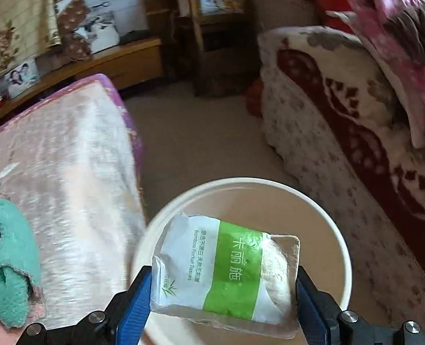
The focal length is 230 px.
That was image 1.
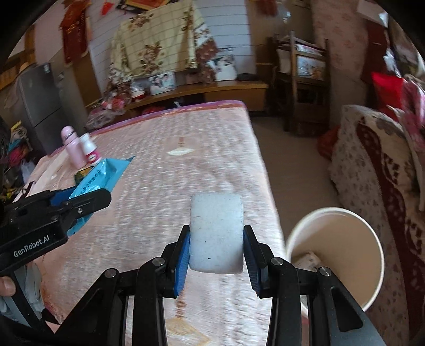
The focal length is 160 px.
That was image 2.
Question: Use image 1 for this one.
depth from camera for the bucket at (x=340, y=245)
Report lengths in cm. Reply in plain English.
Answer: Maybe 24.0cm.

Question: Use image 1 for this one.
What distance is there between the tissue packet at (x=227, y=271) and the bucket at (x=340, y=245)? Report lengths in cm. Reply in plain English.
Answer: About 20.7cm apart.

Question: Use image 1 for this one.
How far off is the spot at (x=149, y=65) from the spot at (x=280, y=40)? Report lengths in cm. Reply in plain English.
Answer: approx 97.1cm

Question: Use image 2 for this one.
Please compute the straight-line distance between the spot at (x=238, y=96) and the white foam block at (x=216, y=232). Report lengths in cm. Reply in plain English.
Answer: It comes to 140.1cm.

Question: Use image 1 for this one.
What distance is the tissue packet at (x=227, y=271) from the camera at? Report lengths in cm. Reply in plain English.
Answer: The depth is 10.1cm.

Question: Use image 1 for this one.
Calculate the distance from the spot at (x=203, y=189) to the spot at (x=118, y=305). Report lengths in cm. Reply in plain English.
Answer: 25.6cm

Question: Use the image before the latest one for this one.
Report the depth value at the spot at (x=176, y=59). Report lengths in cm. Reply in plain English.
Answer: That's 153.0cm.

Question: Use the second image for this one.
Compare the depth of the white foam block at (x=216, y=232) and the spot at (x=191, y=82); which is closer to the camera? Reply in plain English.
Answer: The white foam block at (x=216, y=232).

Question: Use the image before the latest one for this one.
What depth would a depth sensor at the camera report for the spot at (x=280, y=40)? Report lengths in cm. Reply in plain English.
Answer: It's 55.8cm away.

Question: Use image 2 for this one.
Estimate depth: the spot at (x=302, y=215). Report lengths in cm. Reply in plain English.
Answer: Approximately 71.3cm.

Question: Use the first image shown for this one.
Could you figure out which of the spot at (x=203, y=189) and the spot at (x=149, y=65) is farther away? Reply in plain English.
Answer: The spot at (x=149, y=65) is more distant.

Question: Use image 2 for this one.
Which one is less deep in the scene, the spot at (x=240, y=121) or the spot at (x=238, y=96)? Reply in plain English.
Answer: Closer: the spot at (x=240, y=121)

